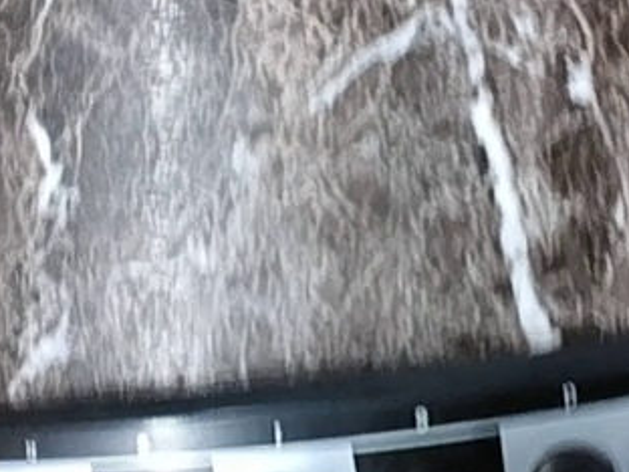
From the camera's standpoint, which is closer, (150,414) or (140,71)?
(150,414)

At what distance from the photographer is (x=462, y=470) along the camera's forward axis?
137mm

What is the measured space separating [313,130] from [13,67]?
0.088 m

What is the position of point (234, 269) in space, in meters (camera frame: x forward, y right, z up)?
(0.165, -0.019, -0.008)

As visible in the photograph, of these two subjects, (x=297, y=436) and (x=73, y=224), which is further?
(x=73, y=224)

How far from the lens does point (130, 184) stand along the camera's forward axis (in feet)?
0.558

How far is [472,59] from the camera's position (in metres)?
0.156

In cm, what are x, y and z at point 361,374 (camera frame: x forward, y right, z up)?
(14.5, 1.0, -2.9)

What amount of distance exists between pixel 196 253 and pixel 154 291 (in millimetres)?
15

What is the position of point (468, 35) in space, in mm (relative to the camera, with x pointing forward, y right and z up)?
(157, 36, 48)

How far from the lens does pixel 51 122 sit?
0.175m

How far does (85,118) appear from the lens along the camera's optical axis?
173 mm

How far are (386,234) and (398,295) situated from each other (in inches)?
0.56

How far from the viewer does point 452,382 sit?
0.454ft

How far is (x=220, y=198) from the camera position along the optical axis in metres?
0.166

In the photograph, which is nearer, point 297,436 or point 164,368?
point 297,436

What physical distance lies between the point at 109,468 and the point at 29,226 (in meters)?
0.067

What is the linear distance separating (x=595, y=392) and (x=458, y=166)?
60 mm

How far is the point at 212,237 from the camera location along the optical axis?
6.53 inches

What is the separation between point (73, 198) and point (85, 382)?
0.047m

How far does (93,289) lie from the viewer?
17.1cm
